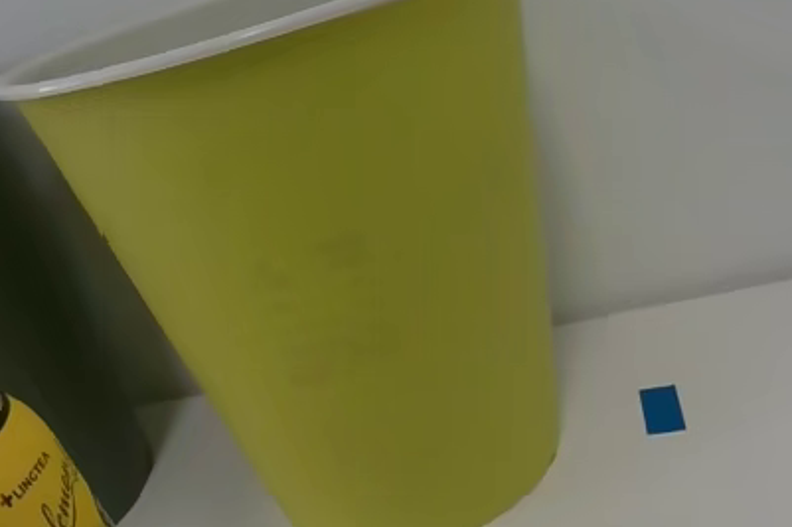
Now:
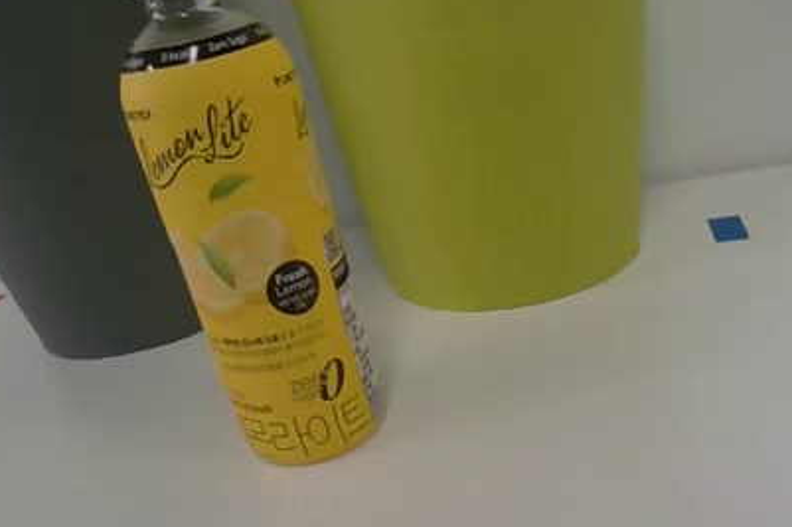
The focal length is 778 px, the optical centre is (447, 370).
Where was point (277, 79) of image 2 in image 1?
[6, 499]
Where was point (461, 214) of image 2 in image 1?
[334, 464]
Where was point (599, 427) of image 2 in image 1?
out of view
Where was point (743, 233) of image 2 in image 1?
[678, 420]
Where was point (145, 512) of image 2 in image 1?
out of view
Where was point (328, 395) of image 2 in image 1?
out of view
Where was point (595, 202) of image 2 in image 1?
[498, 428]
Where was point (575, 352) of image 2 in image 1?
out of view
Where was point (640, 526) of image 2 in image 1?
out of view
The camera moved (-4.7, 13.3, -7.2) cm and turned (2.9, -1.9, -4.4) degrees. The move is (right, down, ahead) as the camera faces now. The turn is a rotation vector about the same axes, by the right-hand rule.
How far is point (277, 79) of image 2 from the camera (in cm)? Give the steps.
Match in image 1: (6, 499)
Lens distortion: small
Corrected for the turn = (6, 499) rotated by (-2.9, 1.9, 4.4) degrees = (26, 504)
Disparity in y = 504 - 79 = 425 px
Pixels from centre = 504 - 370 = 134 px
Depth = (focal length * move down - pixels from centre * move ahead) / disparity = (778 * 13.3 - 134 * (-7.2)) / 425 = (10347.4 - (-964.8)) / 425 = 11312.2 / 425 = 26.6 cm
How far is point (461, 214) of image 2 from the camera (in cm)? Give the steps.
Match in image 1: (334, 464)
Lens distortion: small
Corrected for the turn = (334, 464) rotated by (-2.9, 1.9, 4.4) degrees = (351, 496)
Disparity in y = 496 - 214 = 282 px
Pixels from centre = 496 - 370 = 126 px
Depth = (focal length * move down - pixels from centre * move ahead) / disparity = (778 * 13.3 - 126 * (-7.2)) / 282 = (10347.4 - (-907.2)) / 282 = 11254.6 / 282 = 39.9 cm
